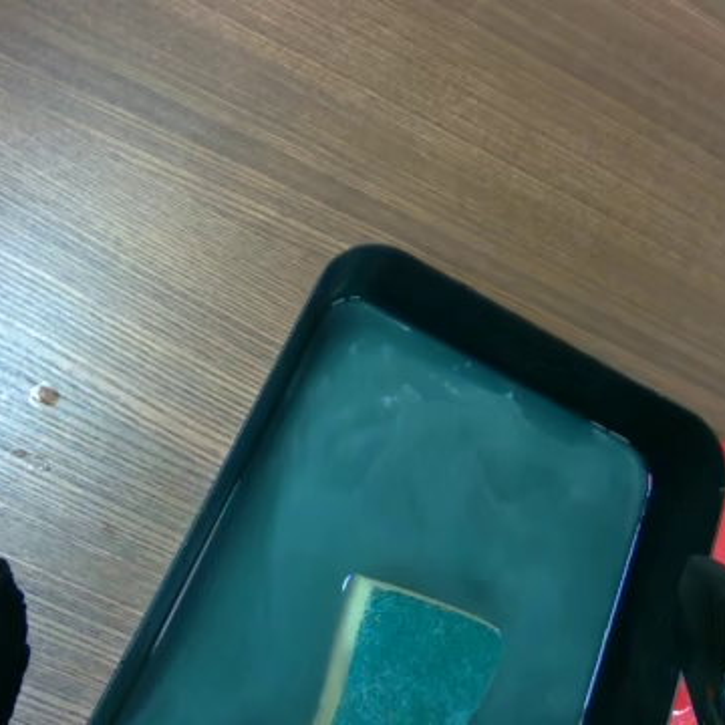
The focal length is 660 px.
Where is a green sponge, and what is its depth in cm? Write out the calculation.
Pixel: (417, 651)
Edge pixels: (333, 649), (488, 686)
Size in pixels = √((488 - 333)² + (686 - 649)²) = 159 px
Actual size ≈ 5.7 cm
Distance from the camera = focal length × actual size / size in pixels = 660 × 5.7 / 159 = 23.7 cm
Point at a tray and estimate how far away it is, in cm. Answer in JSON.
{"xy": [377, 278], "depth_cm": 27.0}
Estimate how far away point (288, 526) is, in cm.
25.8
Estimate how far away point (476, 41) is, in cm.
34.7
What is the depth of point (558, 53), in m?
0.36
